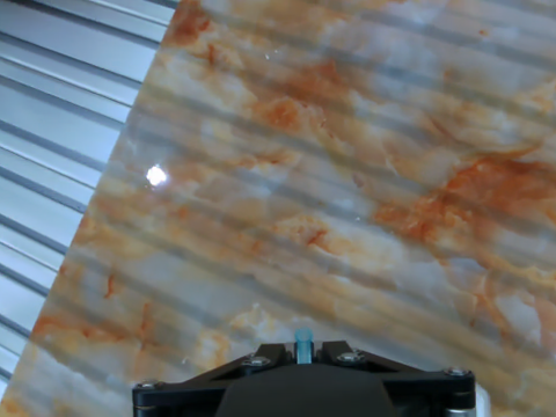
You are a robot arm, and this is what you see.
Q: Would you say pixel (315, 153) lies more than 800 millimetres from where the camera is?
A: no
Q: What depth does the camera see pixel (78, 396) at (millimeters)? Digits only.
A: 453
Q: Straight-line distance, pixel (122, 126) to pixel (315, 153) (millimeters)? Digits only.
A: 183
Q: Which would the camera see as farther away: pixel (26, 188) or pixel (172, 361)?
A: pixel (26, 188)
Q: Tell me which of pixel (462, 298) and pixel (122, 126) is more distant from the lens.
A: pixel (122, 126)
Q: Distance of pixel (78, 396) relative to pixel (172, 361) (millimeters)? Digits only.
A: 90
